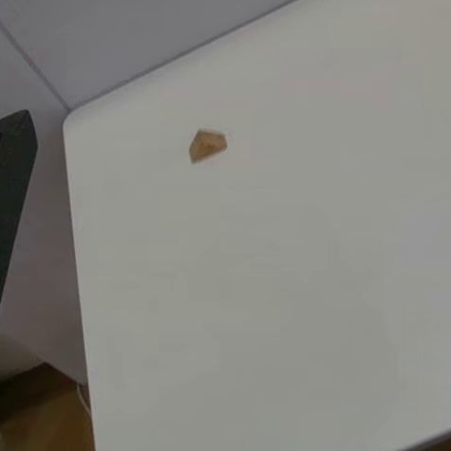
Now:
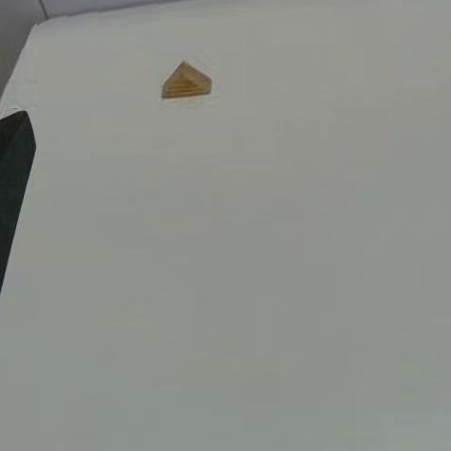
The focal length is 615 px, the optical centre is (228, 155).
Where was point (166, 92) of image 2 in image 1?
[194, 156]
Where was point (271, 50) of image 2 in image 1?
[258, 92]
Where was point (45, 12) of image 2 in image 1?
[65, 106]
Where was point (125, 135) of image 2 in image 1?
[177, 204]
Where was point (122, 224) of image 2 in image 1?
[204, 278]
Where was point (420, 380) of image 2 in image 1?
[435, 332]
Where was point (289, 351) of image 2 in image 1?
[348, 338]
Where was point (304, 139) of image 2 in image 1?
[308, 168]
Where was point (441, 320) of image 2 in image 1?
[440, 286]
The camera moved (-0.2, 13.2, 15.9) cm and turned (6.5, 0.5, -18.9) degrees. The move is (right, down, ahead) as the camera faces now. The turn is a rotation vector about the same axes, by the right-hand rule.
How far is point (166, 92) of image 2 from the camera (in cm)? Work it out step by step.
Match in image 1: (194, 156)
Lens distortion: small
Without the rotation = (194, 156) rotated by (-6.5, -0.5, 18.9) degrees = (179, 213)
Disparity in y = 213 − 92 = 121 px
Pixels from centre = 213 − 155 = 58 px
Depth = (focal length × move down − pixels from centre × move ahead) ÷ disparity = (615 × 13.2 − 58 × 15.9) ÷ 121 = (8118 − 922.2) ÷ 121 = 7195.8 ÷ 121 = 59.5 cm
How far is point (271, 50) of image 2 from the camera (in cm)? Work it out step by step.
Match in image 1: (258, 92)
Lens distortion: small
Without the rotation = (258, 92) rotated by (-6.5, -0.5, 18.9) degrees = (260, 173)
Disparity in y = 173 − 50 = 123 px
Pixels from centre = 173 − 155 = 18 px
Depth = (focal length × move down − pixels from centre × move ahead) ÷ disparity = (615 × 13.2 − 18 × 15.9) ÷ 123 = (8118 − 286.2) ÷ 123 = 7831.8 ÷ 123 = 63.7 cm
